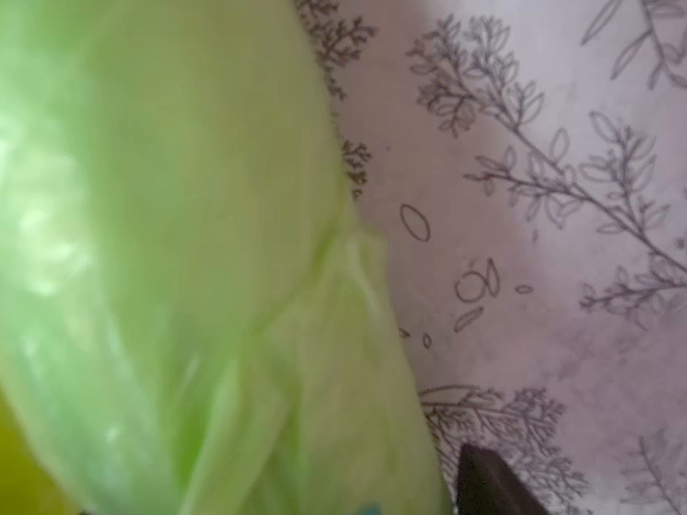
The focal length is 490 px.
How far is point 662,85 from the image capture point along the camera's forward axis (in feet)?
0.277

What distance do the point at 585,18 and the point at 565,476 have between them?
91 mm

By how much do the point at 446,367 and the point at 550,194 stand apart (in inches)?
1.57

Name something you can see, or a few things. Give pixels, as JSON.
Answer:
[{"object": "green roll", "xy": [74, 118]}]

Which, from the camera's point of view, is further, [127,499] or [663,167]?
[663,167]

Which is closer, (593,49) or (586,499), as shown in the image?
(593,49)

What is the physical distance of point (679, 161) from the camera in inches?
3.53

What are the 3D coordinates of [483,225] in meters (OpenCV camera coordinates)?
(0.026, -0.006, 0.095)

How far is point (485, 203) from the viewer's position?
0.094 m

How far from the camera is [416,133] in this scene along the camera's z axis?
88mm

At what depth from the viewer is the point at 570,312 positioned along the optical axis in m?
0.102

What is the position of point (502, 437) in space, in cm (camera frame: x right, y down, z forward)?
(3.4, 3.6, 11.5)

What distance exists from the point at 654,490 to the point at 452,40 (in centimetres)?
10.3

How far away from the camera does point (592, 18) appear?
0.263 feet

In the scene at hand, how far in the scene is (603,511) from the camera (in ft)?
0.398

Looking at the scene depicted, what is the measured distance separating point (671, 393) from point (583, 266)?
0.034 m

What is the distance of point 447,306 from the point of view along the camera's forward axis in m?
0.102

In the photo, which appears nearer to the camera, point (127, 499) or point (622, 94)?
point (127, 499)
